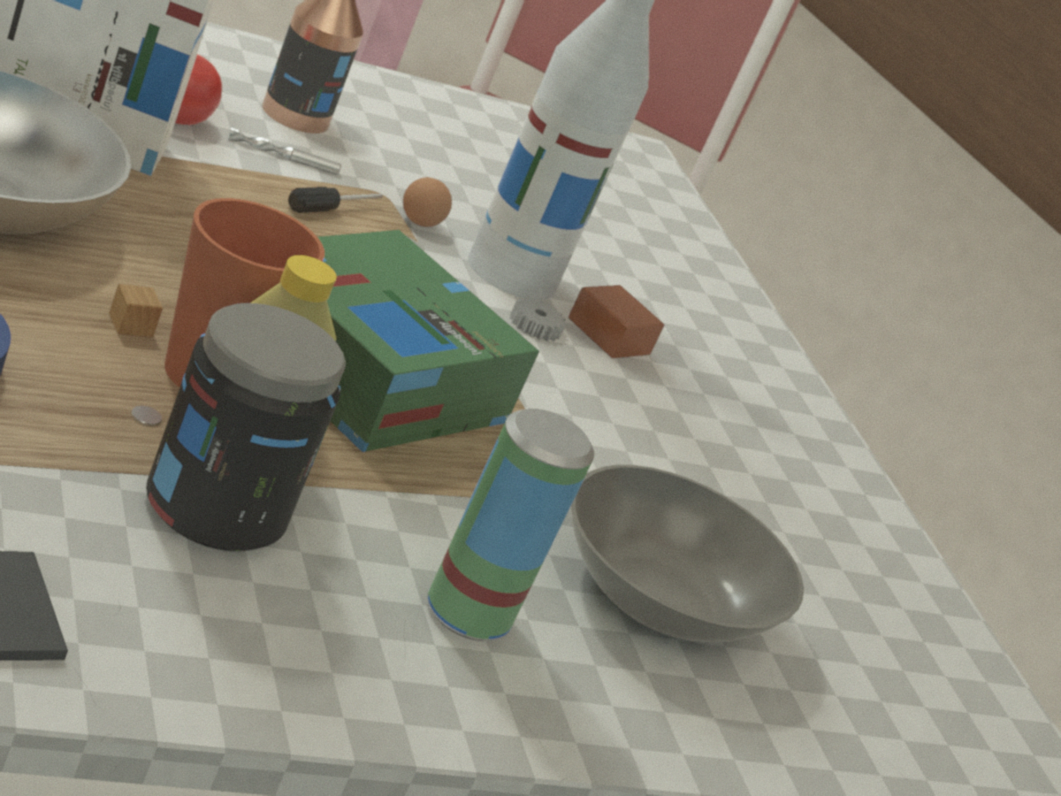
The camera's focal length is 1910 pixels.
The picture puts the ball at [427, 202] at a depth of 1.51 m.
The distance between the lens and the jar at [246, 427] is 1.03 m.
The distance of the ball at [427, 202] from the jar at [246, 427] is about 0.52 m.
